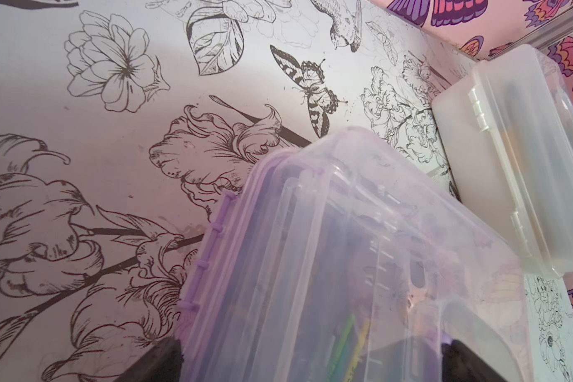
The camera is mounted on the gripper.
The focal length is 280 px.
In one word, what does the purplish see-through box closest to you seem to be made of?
Plastic
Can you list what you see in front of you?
I see two translucent plastic containers, one purplish and one white, on a surface printed with flowers and insects, with a colorful butterfly pattern in the top right corner.
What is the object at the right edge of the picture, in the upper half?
A translucent white plastic container
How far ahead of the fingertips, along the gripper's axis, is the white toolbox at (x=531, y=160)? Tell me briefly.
Around 0.252 meters to go.
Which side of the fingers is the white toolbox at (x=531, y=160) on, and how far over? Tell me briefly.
Estimate: 0.260 meters to the right.
